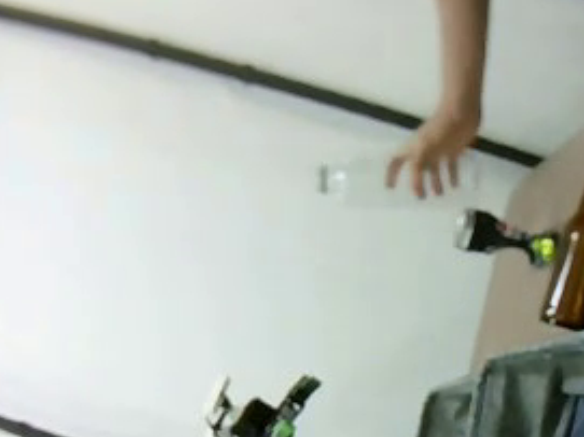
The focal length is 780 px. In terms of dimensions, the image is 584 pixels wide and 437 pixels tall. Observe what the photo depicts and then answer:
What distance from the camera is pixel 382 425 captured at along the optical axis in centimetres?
152.3

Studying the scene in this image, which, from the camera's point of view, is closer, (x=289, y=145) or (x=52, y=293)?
(x=52, y=293)

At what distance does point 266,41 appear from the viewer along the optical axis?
181.4 centimetres

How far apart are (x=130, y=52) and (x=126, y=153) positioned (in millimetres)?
287

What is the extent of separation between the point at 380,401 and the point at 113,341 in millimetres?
560

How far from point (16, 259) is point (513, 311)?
1.077m

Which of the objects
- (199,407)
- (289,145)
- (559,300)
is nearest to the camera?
(559,300)

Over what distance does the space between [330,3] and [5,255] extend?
886 mm

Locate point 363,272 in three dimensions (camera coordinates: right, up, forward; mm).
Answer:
(149, -113, 1656)

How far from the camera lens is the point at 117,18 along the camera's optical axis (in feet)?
6.168

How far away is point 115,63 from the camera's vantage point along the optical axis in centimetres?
186.5

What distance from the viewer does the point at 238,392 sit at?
1.546 metres

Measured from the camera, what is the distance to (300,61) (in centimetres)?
182.7

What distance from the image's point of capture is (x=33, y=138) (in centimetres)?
176.0

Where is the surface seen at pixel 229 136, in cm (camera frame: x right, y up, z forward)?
(-14.4, 18.6, 178.5)

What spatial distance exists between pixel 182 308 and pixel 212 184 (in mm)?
291

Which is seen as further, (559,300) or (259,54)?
(259,54)

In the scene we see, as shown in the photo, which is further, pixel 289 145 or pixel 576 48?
pixel 289 145

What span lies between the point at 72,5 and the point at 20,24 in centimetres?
15.2

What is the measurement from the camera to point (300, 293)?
1.634 m

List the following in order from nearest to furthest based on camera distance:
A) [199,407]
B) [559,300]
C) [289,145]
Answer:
[559,300], [199,407], [289,145]

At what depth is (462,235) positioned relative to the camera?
97.8cm

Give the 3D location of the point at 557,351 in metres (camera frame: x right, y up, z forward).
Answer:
(0.212, -0.107, 0.600)
